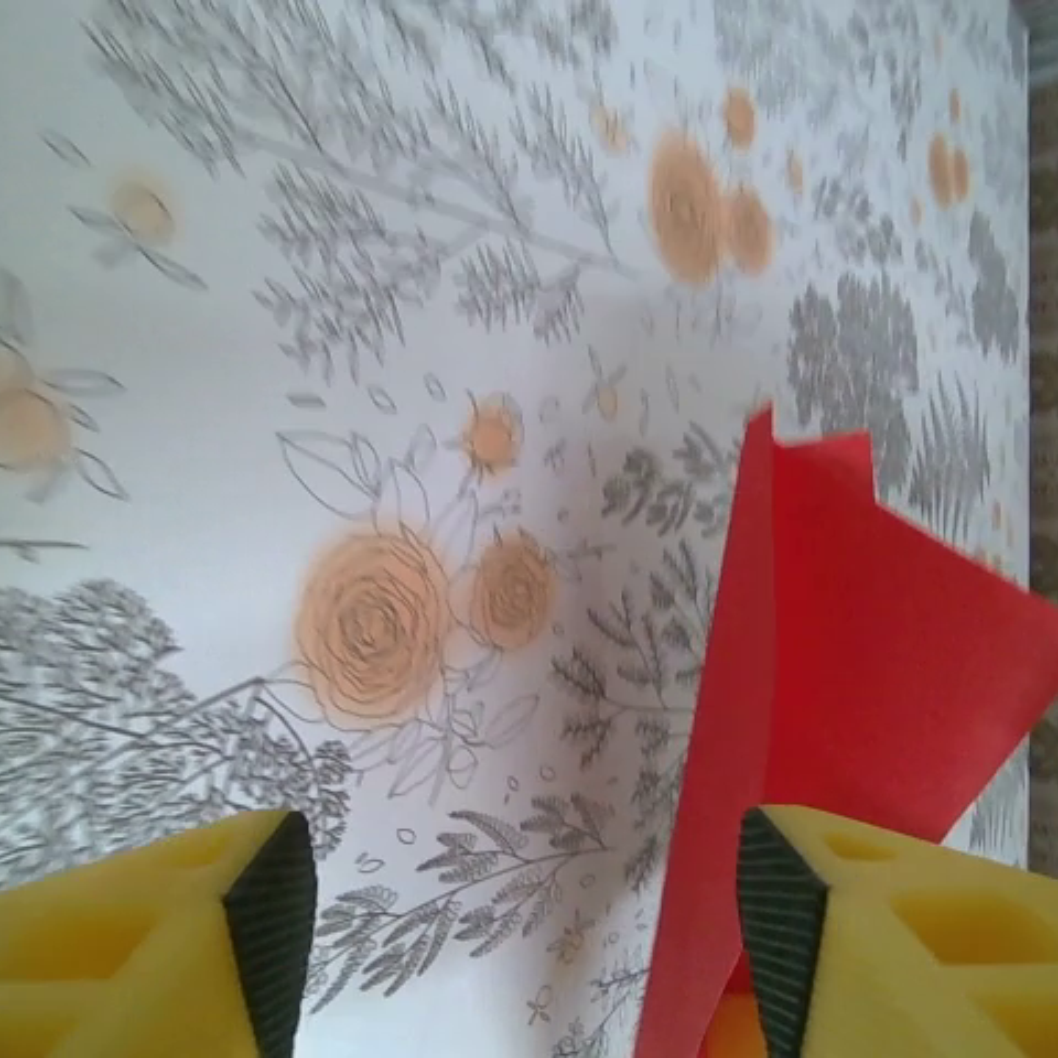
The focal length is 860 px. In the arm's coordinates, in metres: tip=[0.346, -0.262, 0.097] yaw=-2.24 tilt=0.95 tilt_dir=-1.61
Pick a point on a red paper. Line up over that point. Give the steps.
Red paper: pixel (878, 671)
Spot straight below the gripper: (171, 748)
Gap right in the image ≈ 0.121 m
Gap up in the image ≈ 0.007 m
Image right, in the arm's axes = (cos(yaw), sin(yaw)) = (cos(-2.24), sin(-2.24)) = (-0.620, -0.784)
Image up, in the arm's axes = (-sin(yaw), cos(yaw)) = (0.784, -0.620)
Move = gap right * image right + gap up * image up = 0.121 * (-0.620, -0.784) + 0.007 * (0.784, -0.620) = (-0.070, -0.099) m
Goal = tip + move = (0.346, -0.262) + (-0.070, -0.099) = (0.276, -0.361) m
Distance to move = sqrt((-0.070)^2 + (-0.099)^2) = 0.121 m
Lined up already (within 0.02 m)? 0.121 >= 0.02, so no
